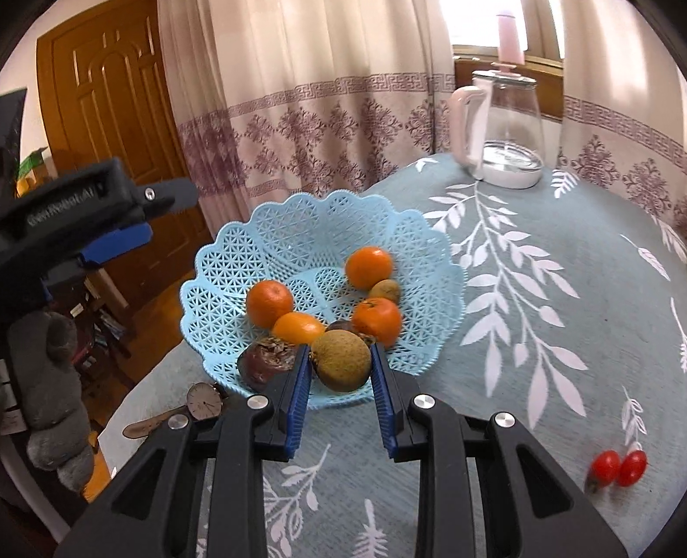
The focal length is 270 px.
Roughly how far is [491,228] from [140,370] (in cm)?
158.4

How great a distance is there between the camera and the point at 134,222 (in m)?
0.095

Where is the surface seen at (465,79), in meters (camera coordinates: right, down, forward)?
(0.290, -0.473, 0.458)

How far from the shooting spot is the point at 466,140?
0.353m

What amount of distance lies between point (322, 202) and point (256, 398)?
228 millimetres

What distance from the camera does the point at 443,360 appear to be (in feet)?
0.603

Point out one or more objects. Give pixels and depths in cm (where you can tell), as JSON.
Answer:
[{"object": "watch", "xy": [205, 400], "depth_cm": 16.9}, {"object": "pink bottle", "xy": [510, 37]}, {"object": "brown-green fruit", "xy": [341, 361], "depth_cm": 10.4}, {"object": "basket", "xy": [299, 239], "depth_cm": 27.3}, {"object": "dark wrinkled fruit", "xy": [265, 360], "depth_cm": 13.9}, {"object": "cloth", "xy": [539, 344], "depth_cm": 17.3}]

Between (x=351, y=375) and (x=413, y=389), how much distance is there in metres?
0.028

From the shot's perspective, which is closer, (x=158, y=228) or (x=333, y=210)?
(x=333, y=210)

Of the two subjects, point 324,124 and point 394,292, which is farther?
point 324,124

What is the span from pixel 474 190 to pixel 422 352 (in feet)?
0.995

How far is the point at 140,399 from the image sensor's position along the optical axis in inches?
7.42

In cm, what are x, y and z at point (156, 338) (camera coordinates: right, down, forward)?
(-106.0, 33.4, 123.1)

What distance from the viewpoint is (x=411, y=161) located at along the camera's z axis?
0.639m

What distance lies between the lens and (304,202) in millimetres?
269

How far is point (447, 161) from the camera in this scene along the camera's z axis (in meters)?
0.445

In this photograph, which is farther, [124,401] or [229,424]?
[124,401]

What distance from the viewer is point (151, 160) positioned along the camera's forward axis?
118.5 cm
